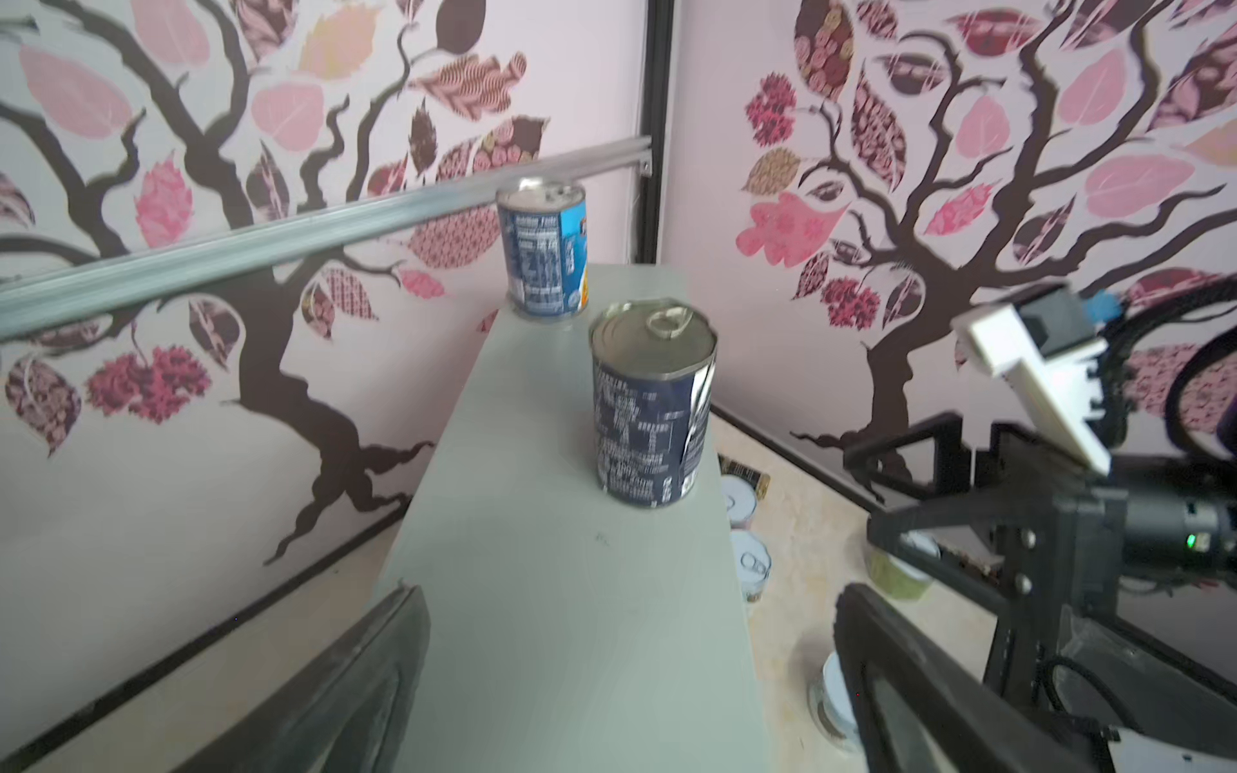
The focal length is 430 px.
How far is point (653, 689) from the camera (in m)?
0.209
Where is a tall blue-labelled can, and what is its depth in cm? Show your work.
Position in the image: (543, 218)
Endpoints: (504, 251), (586, 246)
Size in pixels = sqrt((586 - 504)^2 + (251 - 246)^2) = 82 px
Real size: about 7.7 cm
Distance = focal length * real size / size in pixels = 430 * 7.7 / 82 = 40.4 cm
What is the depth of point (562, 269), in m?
0.416
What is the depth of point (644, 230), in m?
0.849
